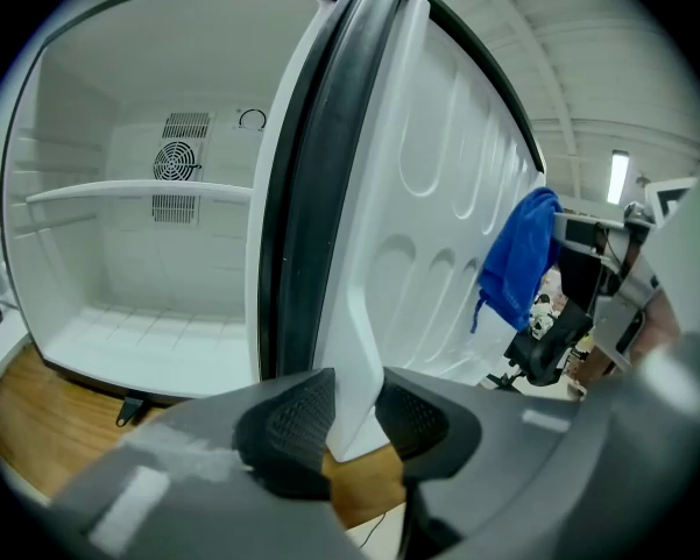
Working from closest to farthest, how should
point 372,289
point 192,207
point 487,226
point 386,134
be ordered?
1. point 386,134
2. point 372,289
3. point 487,226
4. point 192,207

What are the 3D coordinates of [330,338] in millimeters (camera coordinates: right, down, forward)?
(-12, 37, 107)

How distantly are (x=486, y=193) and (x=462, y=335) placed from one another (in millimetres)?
208

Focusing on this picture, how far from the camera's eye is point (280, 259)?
3.33 inches

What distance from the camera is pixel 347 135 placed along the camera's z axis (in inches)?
2.70

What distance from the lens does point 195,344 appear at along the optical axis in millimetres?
198

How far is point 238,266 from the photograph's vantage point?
29.7 centimetres

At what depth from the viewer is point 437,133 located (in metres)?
0.10

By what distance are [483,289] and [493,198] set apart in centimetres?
11.3

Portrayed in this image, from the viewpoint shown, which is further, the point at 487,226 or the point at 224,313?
the point at 224,313

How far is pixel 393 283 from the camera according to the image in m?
0.13

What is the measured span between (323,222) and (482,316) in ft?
0.99

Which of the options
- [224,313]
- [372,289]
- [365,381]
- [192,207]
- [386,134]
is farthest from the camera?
[224,313]

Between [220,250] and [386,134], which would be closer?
[386,134]

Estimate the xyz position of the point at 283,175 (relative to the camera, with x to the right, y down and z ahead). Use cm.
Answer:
(-3.0, -4.7, 7.0)

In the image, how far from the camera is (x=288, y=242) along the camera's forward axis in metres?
0.08

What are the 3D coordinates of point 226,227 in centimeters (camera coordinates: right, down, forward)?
(-21.8, -9.3, 26.8)

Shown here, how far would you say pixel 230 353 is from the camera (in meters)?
0.21

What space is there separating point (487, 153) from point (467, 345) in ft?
0.96

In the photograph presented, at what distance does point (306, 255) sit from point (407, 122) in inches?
4.06

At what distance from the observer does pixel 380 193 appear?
3.10 inches

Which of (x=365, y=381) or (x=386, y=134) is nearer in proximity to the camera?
(x=386, y=134)

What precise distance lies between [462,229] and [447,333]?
0.14 metres
